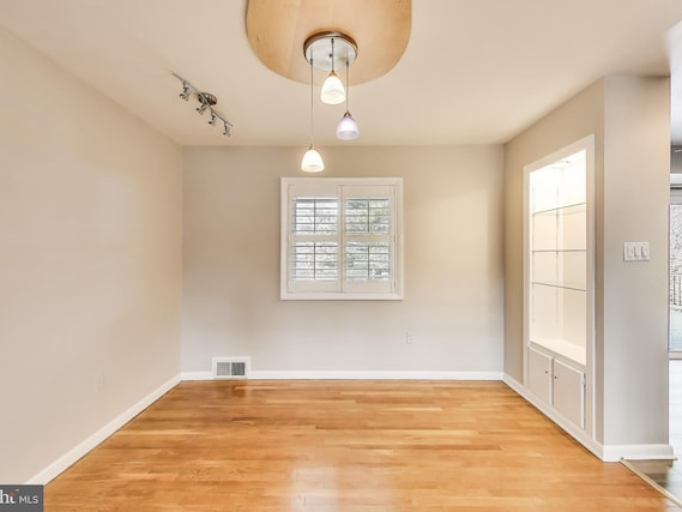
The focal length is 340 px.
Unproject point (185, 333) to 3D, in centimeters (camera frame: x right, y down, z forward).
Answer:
(-174, 87, 387)

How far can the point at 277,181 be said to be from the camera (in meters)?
3.89

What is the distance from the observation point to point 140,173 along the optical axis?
3110 mm

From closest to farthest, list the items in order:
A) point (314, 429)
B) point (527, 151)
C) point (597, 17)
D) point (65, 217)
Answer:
point (597, 17) → point (65, 217) → point (314, 429) → point (527, 151)

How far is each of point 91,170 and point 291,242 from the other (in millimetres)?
1903

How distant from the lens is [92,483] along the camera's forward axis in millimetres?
2098

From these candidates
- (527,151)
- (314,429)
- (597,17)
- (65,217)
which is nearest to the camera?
(597,17)

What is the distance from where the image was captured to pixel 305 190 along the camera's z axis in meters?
3.87

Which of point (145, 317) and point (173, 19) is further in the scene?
point (145, 317)

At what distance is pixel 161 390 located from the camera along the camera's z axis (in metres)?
3.44

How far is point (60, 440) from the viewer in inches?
86.5

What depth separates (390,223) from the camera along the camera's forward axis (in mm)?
3851

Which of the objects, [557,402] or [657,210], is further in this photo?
[557,402]

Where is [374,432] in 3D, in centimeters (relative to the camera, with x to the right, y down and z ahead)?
(26, 138, 269)

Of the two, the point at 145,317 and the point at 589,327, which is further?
the point at 145,317

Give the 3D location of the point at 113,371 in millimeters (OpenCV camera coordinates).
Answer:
(-1792, 906, 2731)

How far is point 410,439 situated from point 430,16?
8.93 feet

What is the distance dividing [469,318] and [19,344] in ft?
12.3

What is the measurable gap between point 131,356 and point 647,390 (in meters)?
3.92

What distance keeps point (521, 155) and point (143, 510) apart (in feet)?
13.3

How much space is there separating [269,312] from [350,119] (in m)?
2.57

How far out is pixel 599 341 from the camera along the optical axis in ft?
7.71

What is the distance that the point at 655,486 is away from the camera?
2.04 m
